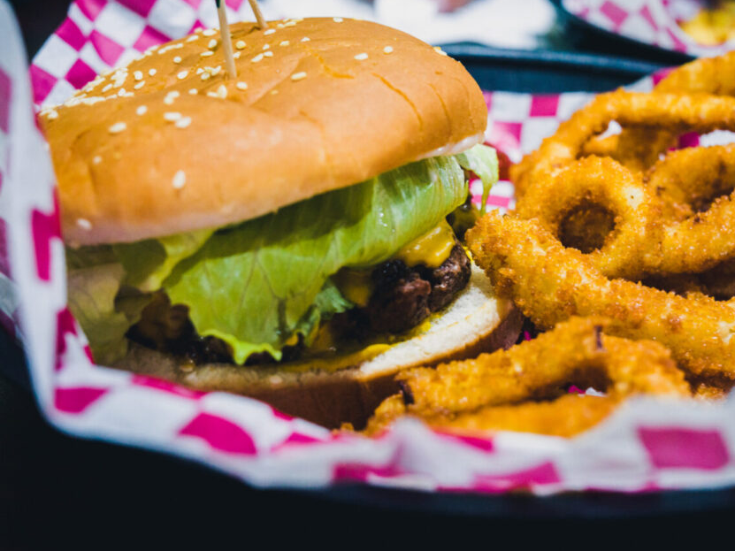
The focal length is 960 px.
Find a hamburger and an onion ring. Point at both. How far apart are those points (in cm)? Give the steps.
Hamburger: pixel (279, 213), depth ≈ 23.8 cm
Onion ring: pixel (639, 304), depth ≈ 24.3 cm
Offset in the image plane ≈ 9.4 cm
Depth offset = 24.3 - 23.8 = 0.5 cm
Total distance = √(offset in the image plane² + depth offset²) = √(9.4² + 0.5²) = 9.4 cm
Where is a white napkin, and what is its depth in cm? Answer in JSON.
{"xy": [416, 11], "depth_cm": 52.0}
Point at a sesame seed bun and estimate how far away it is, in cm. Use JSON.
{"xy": [250, 126], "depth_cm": 22.7}
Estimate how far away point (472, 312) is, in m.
0.26
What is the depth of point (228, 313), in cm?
23.3
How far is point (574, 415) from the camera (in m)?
0.20
